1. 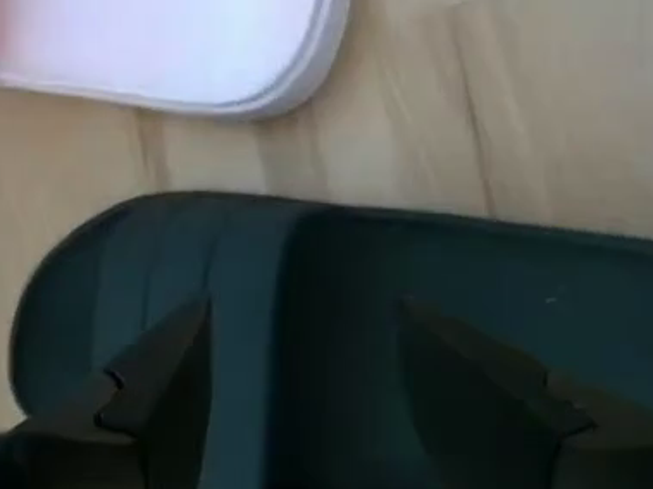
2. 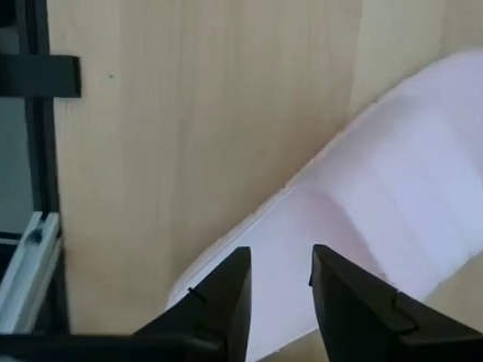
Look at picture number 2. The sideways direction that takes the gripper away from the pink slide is left.
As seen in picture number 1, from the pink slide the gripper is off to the right.
